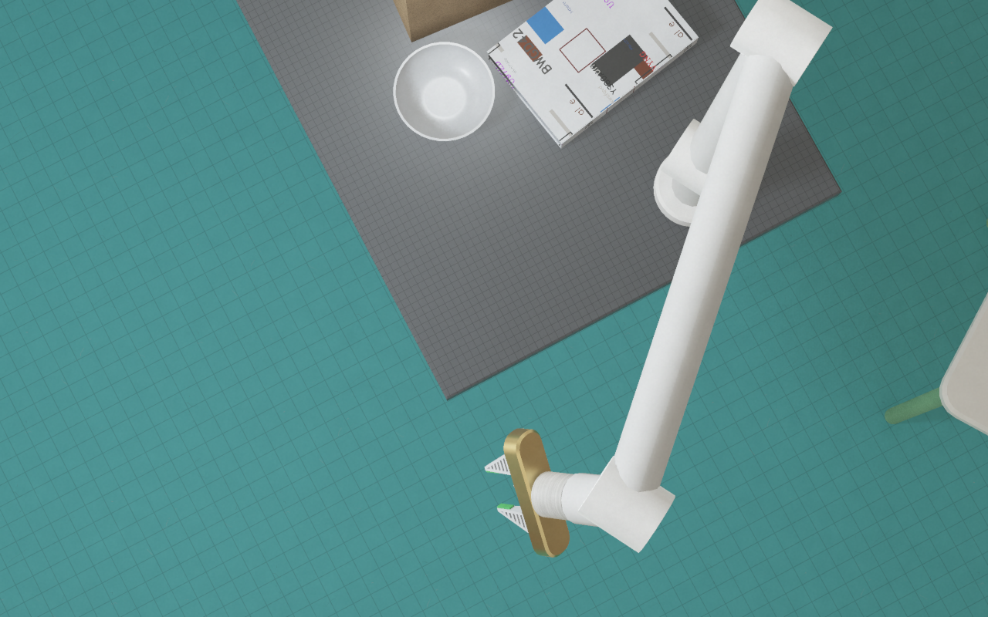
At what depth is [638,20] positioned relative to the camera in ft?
8.546

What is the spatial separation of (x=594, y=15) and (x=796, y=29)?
1.683 ft

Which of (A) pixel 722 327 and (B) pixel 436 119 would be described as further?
(A) pixel 722 327

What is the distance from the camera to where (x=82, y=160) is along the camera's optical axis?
354.3 centimetres

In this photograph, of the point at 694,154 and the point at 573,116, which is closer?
the point at 694,154

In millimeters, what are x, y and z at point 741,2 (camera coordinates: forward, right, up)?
(3585, 432, 534)

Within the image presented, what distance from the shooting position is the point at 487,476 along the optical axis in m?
3.474

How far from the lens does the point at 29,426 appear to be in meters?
3.482

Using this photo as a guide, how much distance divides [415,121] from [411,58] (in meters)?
0.080

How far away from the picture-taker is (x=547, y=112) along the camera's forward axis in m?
2.589

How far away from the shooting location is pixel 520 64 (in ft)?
8.519

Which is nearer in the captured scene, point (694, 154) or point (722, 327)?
point (694, 154)

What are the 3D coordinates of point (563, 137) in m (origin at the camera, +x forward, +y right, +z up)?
(2.584, 0.088, 0.215)

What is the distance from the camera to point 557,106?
101.95 inches

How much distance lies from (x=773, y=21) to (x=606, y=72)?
48.4cm

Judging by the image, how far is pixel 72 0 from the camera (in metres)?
3.580

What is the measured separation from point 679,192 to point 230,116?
4.084 ft
